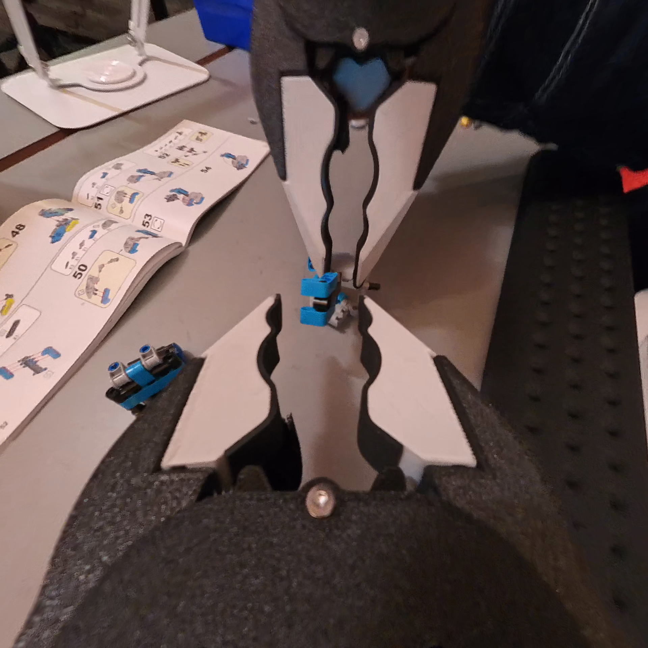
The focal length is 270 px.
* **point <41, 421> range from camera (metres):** 0.173
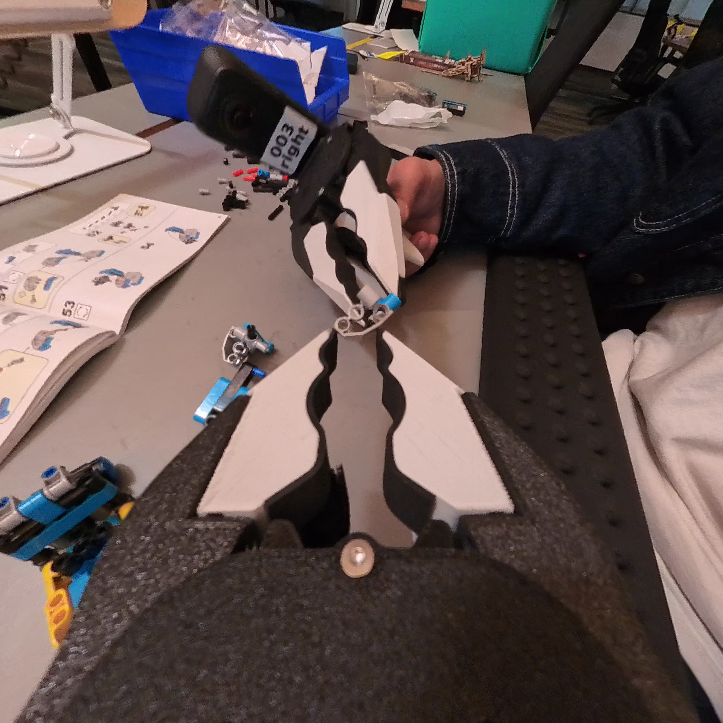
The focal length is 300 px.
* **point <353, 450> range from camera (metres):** 0.199
